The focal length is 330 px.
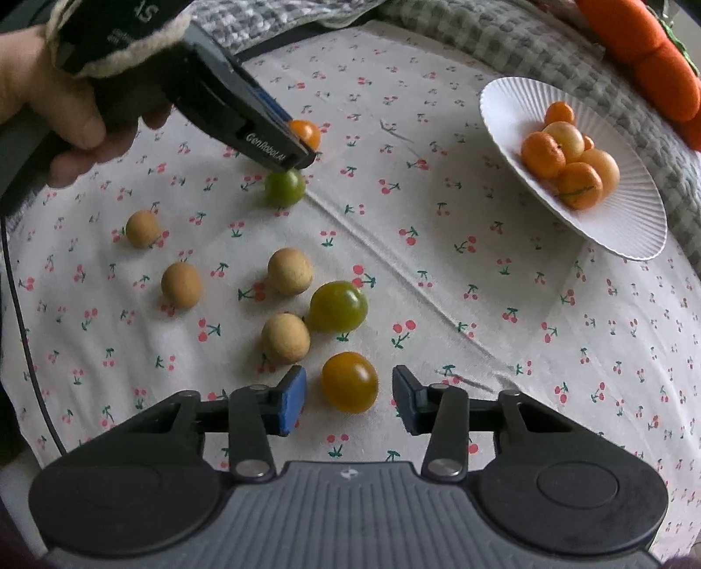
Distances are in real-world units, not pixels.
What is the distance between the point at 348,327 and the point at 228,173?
15.4cm

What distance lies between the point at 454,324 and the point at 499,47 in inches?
14.11

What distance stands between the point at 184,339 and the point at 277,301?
0.063m

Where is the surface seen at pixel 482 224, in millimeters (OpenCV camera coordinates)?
(98, -53, 219)

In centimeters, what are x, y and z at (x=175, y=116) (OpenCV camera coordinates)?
(-17.2, -18.0, 25.3)

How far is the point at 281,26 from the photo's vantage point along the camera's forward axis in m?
0.271

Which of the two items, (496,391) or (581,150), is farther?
(581,150)

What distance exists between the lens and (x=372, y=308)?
19.3 cm

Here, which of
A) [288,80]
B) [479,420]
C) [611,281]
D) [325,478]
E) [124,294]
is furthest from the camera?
[288,80]

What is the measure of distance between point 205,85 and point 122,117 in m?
0.053

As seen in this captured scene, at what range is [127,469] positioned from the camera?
4.7 cm

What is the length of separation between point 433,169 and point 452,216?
0.152 ft

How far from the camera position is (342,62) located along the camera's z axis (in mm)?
291

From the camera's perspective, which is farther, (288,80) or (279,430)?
(288,80)

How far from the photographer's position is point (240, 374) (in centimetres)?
17.4

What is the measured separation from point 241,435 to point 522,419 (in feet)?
0.227

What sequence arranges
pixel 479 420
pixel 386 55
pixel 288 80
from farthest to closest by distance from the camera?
pixel 386 55 → pixel 288 80 → pixel 479 420

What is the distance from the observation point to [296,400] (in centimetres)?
11.3

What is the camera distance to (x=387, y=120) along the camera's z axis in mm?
255

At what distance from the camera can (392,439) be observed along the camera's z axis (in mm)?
166

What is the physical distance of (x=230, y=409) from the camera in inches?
3.17

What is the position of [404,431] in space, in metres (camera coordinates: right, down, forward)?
(0.031, 0.074, 0.167)

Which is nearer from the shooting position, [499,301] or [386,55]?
[499,301]
